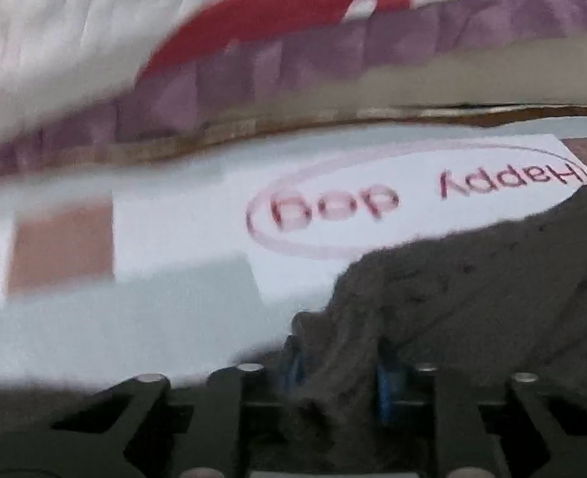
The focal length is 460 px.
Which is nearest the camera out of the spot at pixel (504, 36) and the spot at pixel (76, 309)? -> The spot at pixel (76, 309)
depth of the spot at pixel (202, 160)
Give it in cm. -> Roughly 29.9 centimetres
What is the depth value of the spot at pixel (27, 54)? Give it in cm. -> Roughly 24.0 centimetres
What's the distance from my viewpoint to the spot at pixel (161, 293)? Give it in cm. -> Roughly 22.6 centimetres
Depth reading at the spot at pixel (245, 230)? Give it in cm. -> Roughly 25.9 centimetres
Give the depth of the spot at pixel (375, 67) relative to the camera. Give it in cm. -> Roughly 30.3 centimetres
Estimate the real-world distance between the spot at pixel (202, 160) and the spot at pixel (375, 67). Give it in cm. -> Roughly 13.4 centimetres
